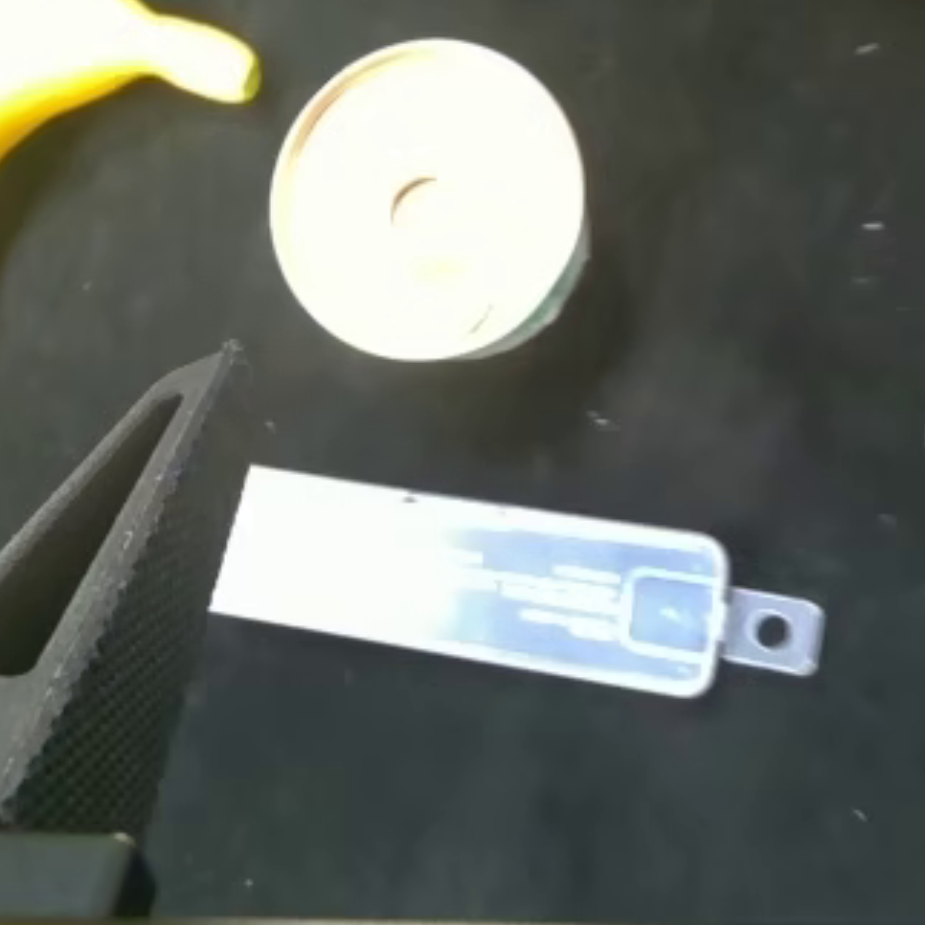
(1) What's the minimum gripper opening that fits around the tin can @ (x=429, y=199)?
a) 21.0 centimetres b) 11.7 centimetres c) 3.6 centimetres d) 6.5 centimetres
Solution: d) 6.5 centimetres
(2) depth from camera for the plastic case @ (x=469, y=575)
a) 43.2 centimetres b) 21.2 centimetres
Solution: b) 21.2 centimetres
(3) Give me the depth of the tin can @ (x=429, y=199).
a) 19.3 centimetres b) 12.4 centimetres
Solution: a) 19.3 centimetres
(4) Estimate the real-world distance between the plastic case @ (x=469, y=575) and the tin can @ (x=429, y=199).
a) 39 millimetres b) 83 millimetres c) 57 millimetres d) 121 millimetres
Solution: b) 83 millimetres
